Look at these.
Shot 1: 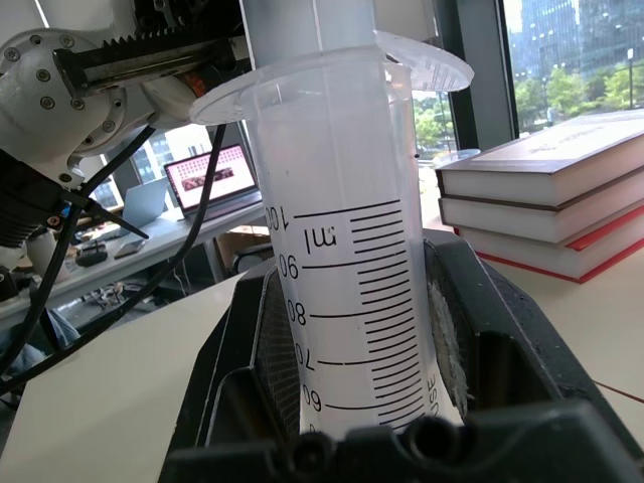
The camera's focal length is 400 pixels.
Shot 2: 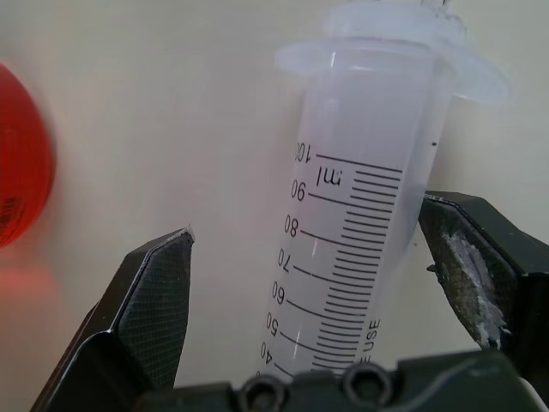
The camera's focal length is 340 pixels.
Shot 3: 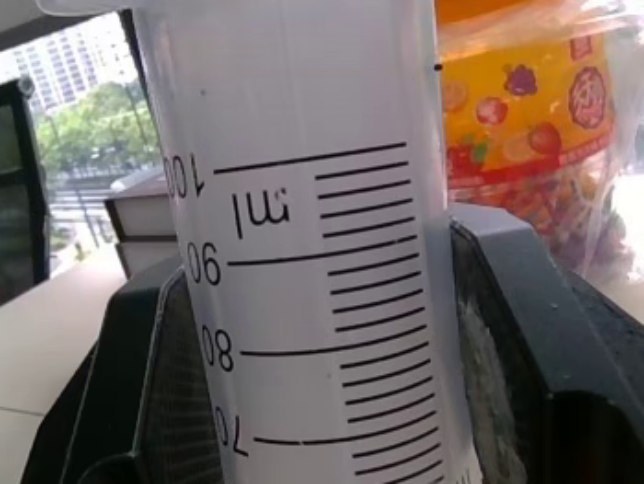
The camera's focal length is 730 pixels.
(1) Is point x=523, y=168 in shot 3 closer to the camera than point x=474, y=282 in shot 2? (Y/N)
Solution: N.
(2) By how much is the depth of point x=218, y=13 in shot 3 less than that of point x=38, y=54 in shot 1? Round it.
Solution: 10 cm.
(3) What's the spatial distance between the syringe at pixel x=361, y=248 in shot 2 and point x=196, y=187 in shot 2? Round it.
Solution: 8 cm.
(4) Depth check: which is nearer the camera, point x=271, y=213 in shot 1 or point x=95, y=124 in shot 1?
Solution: Point x=271, y=213 in shot 1.
